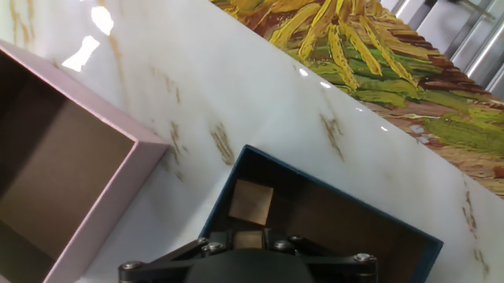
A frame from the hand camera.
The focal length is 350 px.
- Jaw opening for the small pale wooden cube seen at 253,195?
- 30 millimetres
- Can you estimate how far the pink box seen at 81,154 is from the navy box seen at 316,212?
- 214 millimetres
